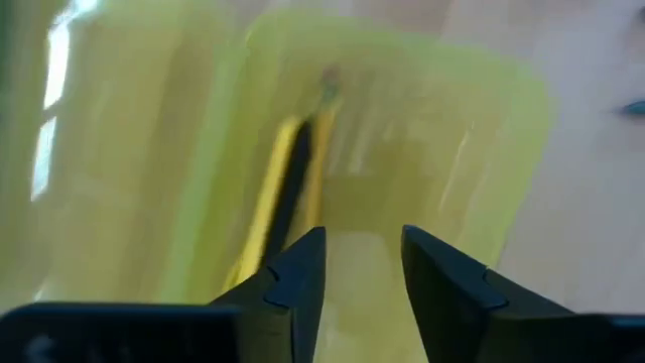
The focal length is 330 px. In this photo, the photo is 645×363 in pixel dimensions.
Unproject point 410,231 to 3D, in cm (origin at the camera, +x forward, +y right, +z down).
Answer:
(9.7, 2.5, 1.4)

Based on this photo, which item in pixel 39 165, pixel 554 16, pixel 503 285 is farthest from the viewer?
pixel 39 165

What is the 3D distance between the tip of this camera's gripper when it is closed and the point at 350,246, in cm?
8.8

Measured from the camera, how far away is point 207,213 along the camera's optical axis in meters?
0.197

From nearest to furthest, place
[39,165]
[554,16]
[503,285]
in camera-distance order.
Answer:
[503,285] → [554,16] → [39,165]

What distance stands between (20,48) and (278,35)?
150 mm

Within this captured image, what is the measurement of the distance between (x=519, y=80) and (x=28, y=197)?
0.304m

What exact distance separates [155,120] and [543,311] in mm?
206

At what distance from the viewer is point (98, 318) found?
0.035 m

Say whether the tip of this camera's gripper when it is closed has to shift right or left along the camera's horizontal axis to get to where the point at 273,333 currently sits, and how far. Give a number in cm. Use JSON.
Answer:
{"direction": "left", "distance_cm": 1.9}

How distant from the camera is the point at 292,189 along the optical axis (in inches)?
7.47

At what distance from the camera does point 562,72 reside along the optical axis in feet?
0.581

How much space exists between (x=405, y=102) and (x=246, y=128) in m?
0.093

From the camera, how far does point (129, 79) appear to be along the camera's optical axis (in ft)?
0.634

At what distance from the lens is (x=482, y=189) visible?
0.613ft

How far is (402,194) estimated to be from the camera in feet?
0.624

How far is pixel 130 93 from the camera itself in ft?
0.637

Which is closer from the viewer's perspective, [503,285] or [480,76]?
[503,285]

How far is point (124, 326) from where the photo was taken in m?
0.035

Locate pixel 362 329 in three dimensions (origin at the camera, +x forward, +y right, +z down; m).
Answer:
(0.200, 0.023, 0.089)

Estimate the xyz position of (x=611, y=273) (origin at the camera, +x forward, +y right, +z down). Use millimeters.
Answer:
(187, 166, 52)

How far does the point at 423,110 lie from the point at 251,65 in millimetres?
102

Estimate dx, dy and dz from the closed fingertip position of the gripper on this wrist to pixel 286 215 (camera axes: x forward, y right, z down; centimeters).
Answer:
(8.1, -3.3, -0.1)

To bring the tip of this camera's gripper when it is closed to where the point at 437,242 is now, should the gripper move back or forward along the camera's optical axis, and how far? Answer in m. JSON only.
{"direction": "back", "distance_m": 0.021}

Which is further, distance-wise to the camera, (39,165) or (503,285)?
(39,165)

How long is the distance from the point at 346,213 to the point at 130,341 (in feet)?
0.530
